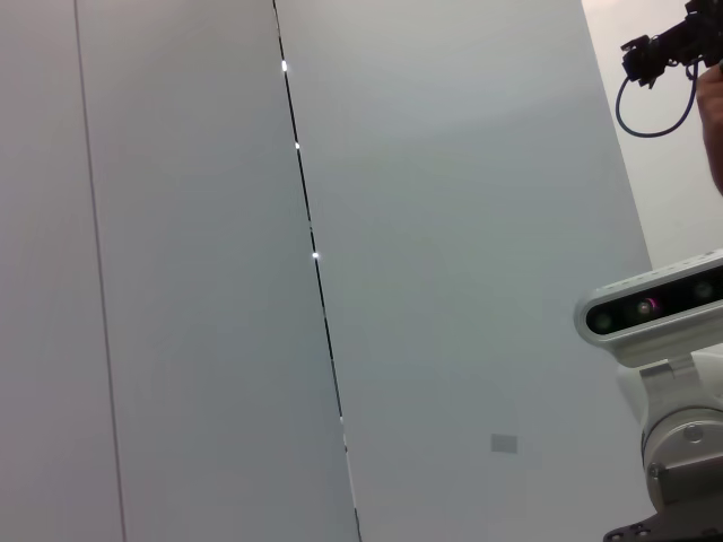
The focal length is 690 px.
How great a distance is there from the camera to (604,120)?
0.823 meters

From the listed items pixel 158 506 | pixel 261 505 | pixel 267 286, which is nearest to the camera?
pixel 158 506

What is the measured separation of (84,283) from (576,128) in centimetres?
59.0

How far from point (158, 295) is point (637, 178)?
2477 mm

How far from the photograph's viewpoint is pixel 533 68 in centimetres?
87.2

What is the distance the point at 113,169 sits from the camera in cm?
62.5

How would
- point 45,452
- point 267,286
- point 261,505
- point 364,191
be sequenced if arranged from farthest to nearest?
point 364,191, point 267,286, point 261,505, point 45,452

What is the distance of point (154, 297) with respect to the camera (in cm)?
62.6

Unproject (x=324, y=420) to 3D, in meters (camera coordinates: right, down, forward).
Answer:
(-0.037, 0.186, 0.870)

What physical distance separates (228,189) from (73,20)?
0.240 meters

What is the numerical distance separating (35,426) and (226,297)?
0.289 m

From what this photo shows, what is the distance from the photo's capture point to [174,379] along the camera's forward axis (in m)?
0.619

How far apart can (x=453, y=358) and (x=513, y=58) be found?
391 mm

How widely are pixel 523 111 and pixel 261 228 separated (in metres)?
0.360

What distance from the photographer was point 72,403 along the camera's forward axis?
50.6cm

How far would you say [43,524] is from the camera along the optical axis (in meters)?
0.455

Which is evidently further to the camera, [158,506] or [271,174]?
[271,174]

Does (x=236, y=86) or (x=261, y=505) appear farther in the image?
(x=236, y=86)

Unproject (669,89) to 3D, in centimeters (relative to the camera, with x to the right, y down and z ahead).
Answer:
(116.1, -68.0, 256.3)

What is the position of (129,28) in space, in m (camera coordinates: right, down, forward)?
(-0.232, -0.253, 0.717)

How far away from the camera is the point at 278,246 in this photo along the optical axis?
0.880 metres

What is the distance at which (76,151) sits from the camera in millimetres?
587

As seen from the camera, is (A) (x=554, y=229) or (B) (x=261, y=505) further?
(A) (x=554, y=229)
